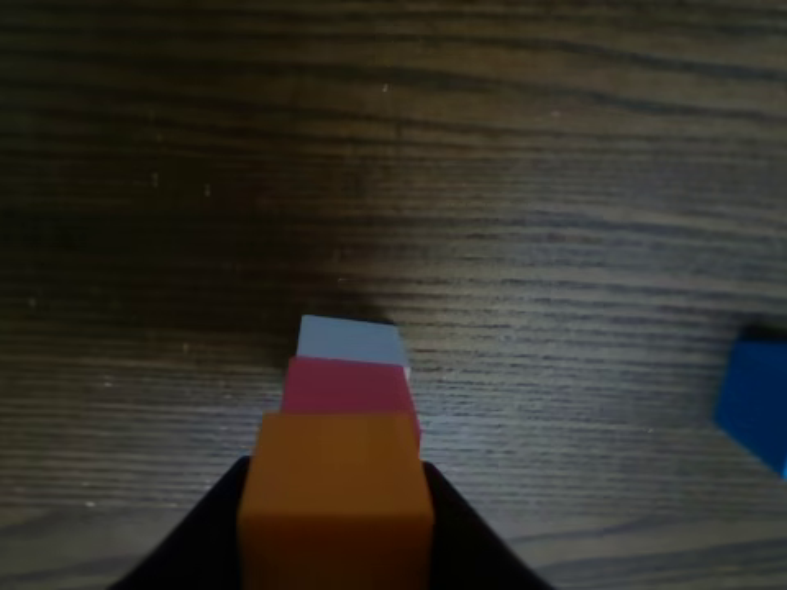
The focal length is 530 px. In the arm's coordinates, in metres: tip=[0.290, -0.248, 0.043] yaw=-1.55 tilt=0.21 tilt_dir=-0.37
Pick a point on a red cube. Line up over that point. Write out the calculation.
Red cube: at (350, 389)
Where the gripper would land: (330, 492)
Offset right in the image ~ 0.004 m
Offset up in the image ~ 0.014 m
Image right, in the arm's axes = (cos(yaw), sin(yaw)) = (cos(-1.55), sin(-1.55)) = (0.021, -1.000)
Image up, in the arm's axes = (-sin(yaw), cos(yaw)) = (1.000, 0.021)
Move = offset right * image right + offset up * image up = 0.004 * (0.021, -1.000) + 0.014 * (1.000, 0.021) = (0.014, -0.004) m
Goal = tip + move = (0.290, -0.248) + (0.014, -0.004) = (0.304, -0.252) m
Distance to move = sqrt(0.014**2 + (-0.004)**2) = 0.015 m
Lined up to begin with (within 0.02 m)? 0.015 < 0.02, so yes
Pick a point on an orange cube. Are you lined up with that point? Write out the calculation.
Orange cube: at (333, 503)
Where the gripper would land: (330, 492)
Offset right in the image ~ 0.000 m
Offset up in the image ~ 0.013 m (as if seen from straight overhead; perspective puts the point's pixel below the landing spot)
Image right, in the arm's axes = (cos(yaw), sin(yaw)) = (cos(-1.55), sin(-1.55)) = (0.021, -1.000)
Image up, in the arm's axes = (-sin(yaw), cos(yaw)) = (1.000, 0.021)
Move = offset right * image right + offset up * image up = 0.000 * (0.021, -1.000) + 0.013 * (1.000, 0.021) = (0.013, 0.000) m
Goal = tip + move = (0.290, -0.248) + (0.013, 0.000) = (0.303, -0.248) m
Distance to move = sqrt(0.013**2 + 0.000**2) = 0.013 m
Lined up (within 0.02 m)? 0.013 < 0.02, so yes
